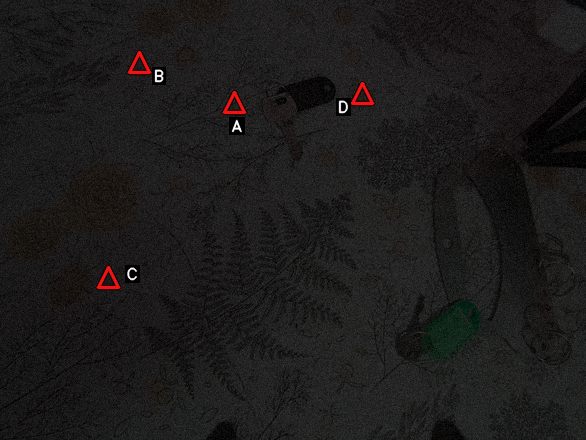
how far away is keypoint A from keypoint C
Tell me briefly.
14.3 cm
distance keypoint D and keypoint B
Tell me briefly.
About 17.2 cm.
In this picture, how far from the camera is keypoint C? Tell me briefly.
It's roughly 24.8 cm from the lens.
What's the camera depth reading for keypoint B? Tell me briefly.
30.2 cm or so.
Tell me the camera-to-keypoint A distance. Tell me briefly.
I'd say 29.6 cm.
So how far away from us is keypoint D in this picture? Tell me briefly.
It's about 30.9 cm away.
